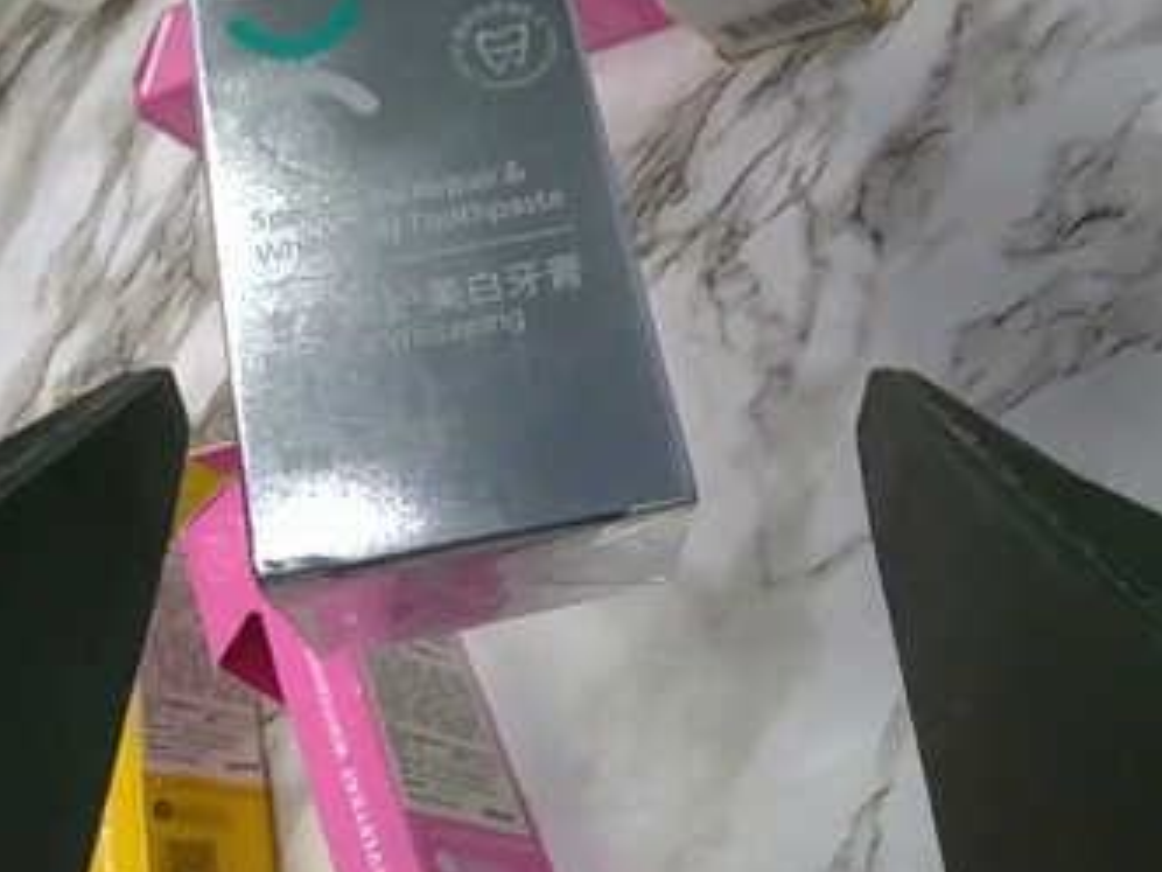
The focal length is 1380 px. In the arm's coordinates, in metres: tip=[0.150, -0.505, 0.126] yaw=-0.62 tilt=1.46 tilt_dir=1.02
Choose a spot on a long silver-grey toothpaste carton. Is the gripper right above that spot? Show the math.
Long silver-grey toothpaste carton: pixel (397, 78)
Spot straight below the gripper: (503, 406)
Offset right in the picture: about 0.001 m
Offset up in the picture: about 0.031 m
Picture right, in the arm's axes = (cos(yaw), sin(yaw)) = (cos(-0.62), sin(-0.62)) = (0.814, -0.581)
Picture up, in the arm's axes = (-sin(yaw), cos(yaw)) = (0.581, 0.814)
Move = offset right * picture right + offset up * picture up = 0.001 * (0.814, -0.581) + 0.031 * (0.581, 0.814) = (0.019, 0.025) m
Target = tip + move = (0.150, -0.505) + (0.019, 0.025) = (0.169, -0.480) m
Distance to move = sqrt(0.019^2 + 0.025^2) = 0.031 m
Lined up (within 0.02 m)? 0.031 >= 0.02, so no
